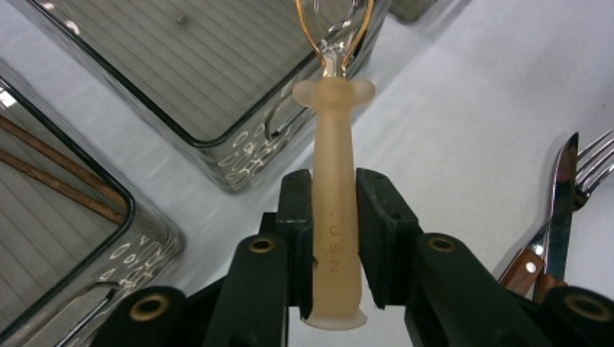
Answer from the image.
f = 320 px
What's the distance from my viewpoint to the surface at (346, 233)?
About 85 millimeters

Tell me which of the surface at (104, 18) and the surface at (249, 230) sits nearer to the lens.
The surface at (249, 230)

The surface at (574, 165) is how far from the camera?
About 214 millimeters

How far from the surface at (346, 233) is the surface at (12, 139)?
About 235 millimeters

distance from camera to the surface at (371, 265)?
About 79 millimeters

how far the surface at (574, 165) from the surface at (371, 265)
About 218 millimeters

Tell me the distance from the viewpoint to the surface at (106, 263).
About 121 millimeters

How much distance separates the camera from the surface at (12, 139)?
About 201 millimeters

